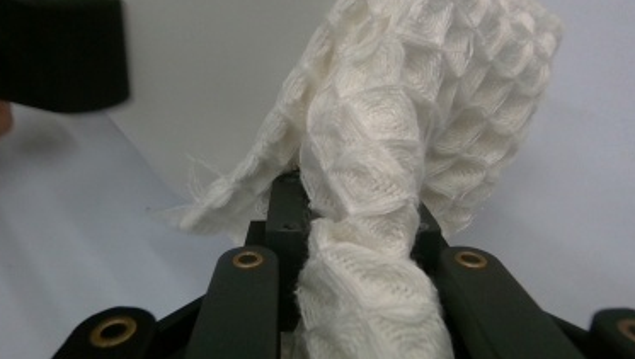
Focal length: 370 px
The camera depth at the point at <174, 296> is 147 millimetres.
For the cloth at <423, 123> versus the point at <434, 305>, the deeper object is the cloth at <423, 123>.
In the depth comparison of the point at <540, 39> and the point at <353, 216>, the closer one is the point at <353, 216>.
Looking through the camera, the point at <290, 300> is about 79 millimetres away.
Looking through the camera, the point at <404, 300> is about 63 millimetres away.
